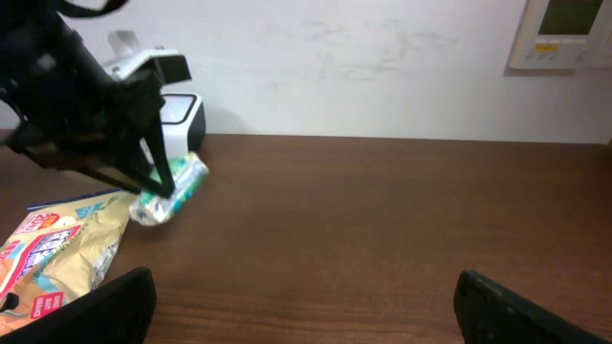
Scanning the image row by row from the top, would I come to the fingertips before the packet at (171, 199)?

no

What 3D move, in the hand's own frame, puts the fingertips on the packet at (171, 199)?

4.8in left / 2.7in down / 6.8in forward

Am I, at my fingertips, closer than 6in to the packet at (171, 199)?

no

